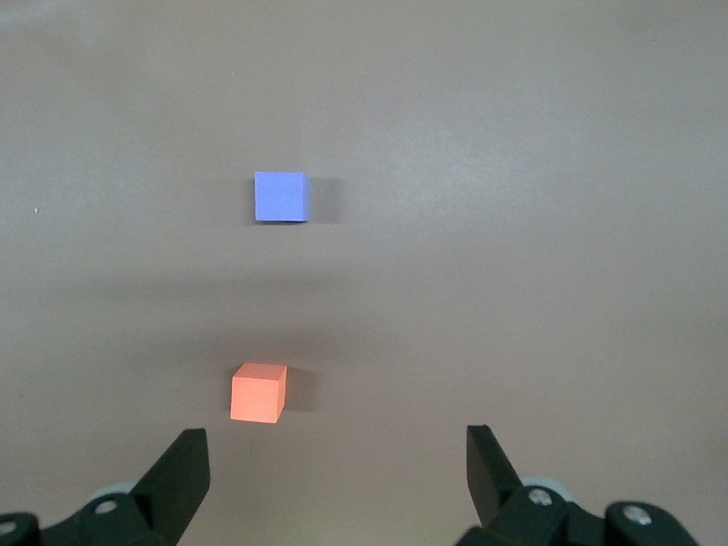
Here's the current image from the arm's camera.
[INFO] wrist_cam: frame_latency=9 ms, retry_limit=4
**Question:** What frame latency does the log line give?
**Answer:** 9 ms

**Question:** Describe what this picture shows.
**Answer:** Two small blocks, one blue and one orange, sit on a plain grey surface, with the black fingers of a gripper at the bottom edge.

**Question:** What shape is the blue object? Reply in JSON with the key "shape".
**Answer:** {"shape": "cube"}

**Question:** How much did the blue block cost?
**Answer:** The photo can't tell me its price.

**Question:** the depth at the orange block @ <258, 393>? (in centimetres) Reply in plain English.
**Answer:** It's about 57.4 cm away.

